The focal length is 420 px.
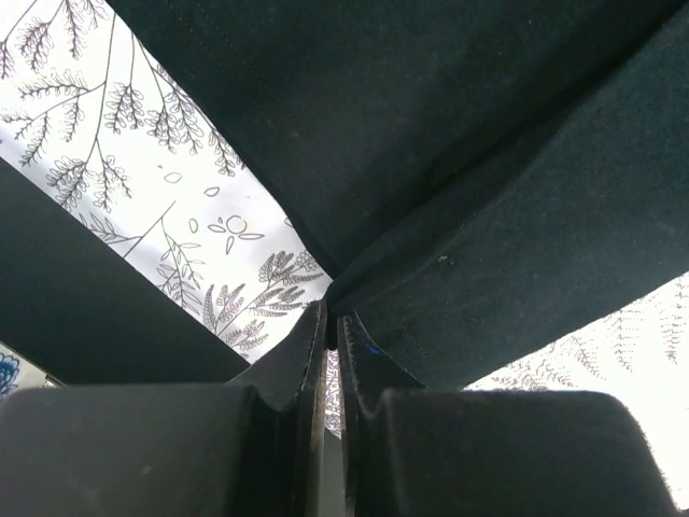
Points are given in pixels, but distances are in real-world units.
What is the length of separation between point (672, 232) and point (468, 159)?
0.081 metres

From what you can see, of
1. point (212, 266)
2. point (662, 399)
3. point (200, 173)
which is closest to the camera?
point (200, 173)

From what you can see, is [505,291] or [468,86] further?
[505,291]

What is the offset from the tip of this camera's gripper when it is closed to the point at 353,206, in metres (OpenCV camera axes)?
(0.008, -0.039, 0.008)

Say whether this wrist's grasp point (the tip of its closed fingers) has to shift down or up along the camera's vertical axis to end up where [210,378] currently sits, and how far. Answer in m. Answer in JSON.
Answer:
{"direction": "down", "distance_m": 0.026}

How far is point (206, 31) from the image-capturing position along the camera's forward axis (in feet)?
0.429

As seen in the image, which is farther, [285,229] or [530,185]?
[285,229]

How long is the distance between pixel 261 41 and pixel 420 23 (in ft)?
0.161

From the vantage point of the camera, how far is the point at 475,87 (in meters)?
0.134

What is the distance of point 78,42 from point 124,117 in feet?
0.084

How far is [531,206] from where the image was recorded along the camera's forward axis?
0.150 m

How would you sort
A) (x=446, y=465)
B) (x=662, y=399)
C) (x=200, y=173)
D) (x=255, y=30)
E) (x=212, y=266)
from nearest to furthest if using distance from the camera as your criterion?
(x=446, y=465), (x=255, y=30), (x=200, y=173), (x=212, y=266), (x=662, y=399)

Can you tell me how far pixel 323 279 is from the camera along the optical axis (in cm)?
17.9

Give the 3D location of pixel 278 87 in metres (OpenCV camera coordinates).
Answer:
(-0.019, -0.057, 0.138)

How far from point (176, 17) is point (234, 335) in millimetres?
131

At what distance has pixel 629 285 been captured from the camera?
0.551ft

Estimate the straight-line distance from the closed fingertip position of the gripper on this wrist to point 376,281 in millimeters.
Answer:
22

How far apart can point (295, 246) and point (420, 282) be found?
52mm

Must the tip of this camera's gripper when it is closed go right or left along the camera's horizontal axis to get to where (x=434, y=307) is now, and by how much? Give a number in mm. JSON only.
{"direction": "right", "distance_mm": 42}

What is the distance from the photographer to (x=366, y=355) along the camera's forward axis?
9.5 centimetres

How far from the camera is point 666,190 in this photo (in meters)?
0.145

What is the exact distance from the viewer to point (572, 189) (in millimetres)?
146

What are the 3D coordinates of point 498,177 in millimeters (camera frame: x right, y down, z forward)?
(56, -29, 145)

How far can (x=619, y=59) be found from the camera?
0.420 feet

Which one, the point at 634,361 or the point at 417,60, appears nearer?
the point at 417,60

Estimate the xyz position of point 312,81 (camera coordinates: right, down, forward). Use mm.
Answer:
(-8, -59, 136)

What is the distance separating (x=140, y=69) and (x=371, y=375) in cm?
12.5
